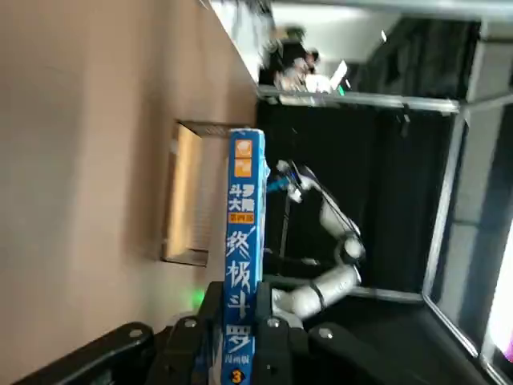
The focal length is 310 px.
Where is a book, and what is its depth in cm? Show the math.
Pixel: (244, 257)
Edges: (225, 256), (262, 257)
Size in pixels = sqrt((262 - 225)^2 + (257 - 256)^2) = 37 px
Real size: about 1.6 cm
Distance = focal length * real size / size in pixels = 310 * 1.6 / 37 = 13.4 cm
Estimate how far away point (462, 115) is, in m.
1.702
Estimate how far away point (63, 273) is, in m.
0.361
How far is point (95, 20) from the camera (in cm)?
36.9
